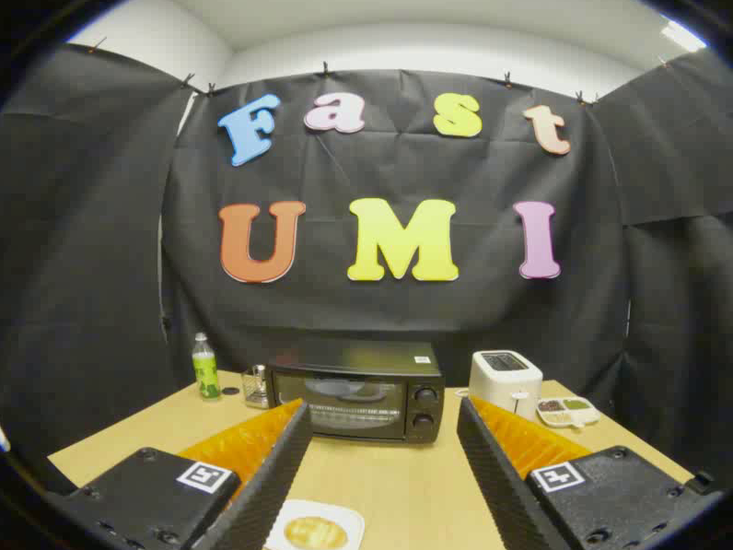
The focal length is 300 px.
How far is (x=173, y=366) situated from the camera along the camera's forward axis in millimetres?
948

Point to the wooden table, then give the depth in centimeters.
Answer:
[403, 493], 35.7 centimeters

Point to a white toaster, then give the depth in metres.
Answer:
(506, 379), 0.506 metres

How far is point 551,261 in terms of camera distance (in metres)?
0.881

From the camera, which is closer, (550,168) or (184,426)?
(184,426)

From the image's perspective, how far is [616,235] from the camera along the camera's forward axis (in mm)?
855

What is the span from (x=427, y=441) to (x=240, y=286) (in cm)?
77.8

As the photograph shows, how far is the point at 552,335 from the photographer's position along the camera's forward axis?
889 mm

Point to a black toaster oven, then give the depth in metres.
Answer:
(359, 391), 0.492 metres

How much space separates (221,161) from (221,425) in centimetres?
103.0

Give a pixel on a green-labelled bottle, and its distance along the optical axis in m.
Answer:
[206,367], 0.651 m

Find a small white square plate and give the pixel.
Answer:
(343, 549)

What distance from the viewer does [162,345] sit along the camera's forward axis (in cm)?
90.8

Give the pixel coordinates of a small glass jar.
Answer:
[258,386]

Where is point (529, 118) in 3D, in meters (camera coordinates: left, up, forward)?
(-0.640, 0.749, 0.932)

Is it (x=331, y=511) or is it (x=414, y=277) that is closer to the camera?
(x=331, y=511)

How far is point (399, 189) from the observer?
98.4 cm

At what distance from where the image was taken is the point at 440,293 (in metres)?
0.916

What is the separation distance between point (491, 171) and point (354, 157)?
49.0cm

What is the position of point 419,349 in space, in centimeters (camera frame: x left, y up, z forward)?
(-11.6, -18.9, 64.0)

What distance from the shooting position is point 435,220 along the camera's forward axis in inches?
37.87

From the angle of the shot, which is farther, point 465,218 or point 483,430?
point 465,218

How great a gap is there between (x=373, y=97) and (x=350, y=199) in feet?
1.697
